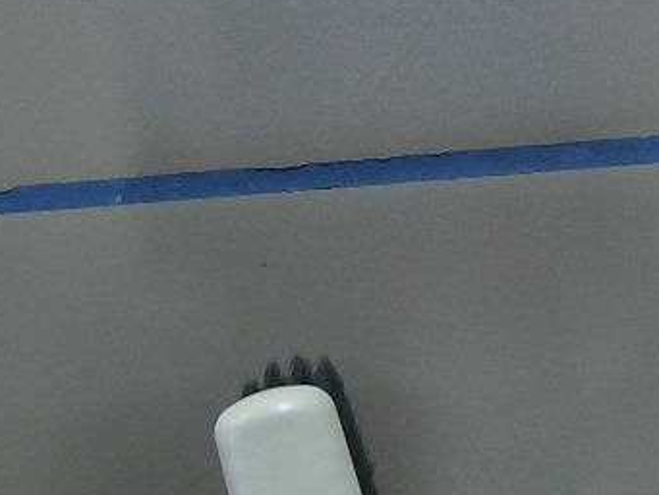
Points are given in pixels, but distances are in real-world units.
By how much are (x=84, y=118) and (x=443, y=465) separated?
0.600 ft

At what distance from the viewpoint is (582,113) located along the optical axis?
0.317 m

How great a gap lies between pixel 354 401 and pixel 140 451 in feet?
0.267

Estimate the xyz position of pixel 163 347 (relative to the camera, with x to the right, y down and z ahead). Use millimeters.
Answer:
(-61, 37, 332)

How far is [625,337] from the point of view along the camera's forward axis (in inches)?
12.31

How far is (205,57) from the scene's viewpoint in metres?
0.334

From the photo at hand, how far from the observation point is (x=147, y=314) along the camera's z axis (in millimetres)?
333

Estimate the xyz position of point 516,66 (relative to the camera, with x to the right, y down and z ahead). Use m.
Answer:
(0.067, -0.065, 0.320)

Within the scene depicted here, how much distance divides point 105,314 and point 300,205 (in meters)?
0.082

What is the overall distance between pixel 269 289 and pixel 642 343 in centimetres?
13.6

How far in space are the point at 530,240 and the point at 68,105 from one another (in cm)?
17.6

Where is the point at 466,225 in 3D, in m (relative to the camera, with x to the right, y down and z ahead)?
(0.050, -0.008, 0.320)

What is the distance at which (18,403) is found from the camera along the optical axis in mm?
338

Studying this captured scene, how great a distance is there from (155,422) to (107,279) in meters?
0.056

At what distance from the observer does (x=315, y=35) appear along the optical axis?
1.079ft

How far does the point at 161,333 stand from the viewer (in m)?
0.332

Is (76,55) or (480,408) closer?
(480,408)

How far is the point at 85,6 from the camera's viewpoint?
33.9 cm

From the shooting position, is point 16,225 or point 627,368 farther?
point 16,225

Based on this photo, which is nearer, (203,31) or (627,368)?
(627,368)

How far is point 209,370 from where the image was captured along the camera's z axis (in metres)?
0.330
